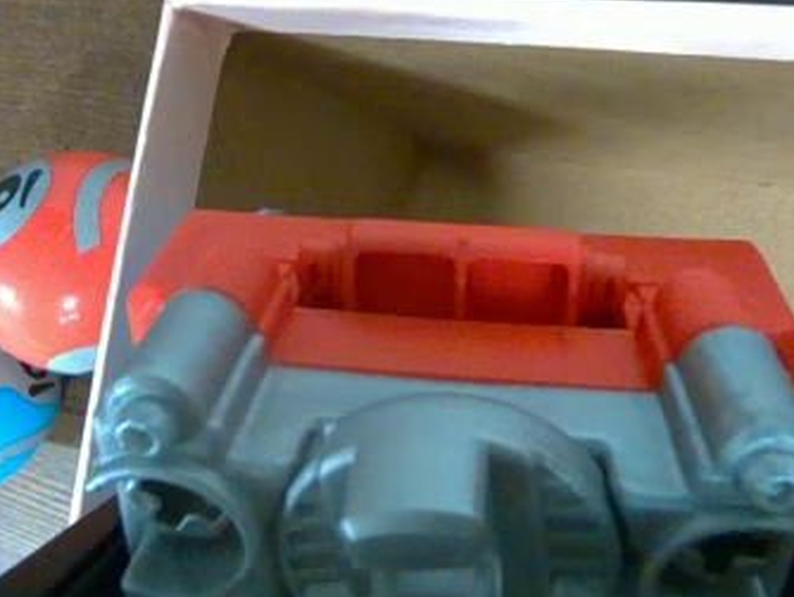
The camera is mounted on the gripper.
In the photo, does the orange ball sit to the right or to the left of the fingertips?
left
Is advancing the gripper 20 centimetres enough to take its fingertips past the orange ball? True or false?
true
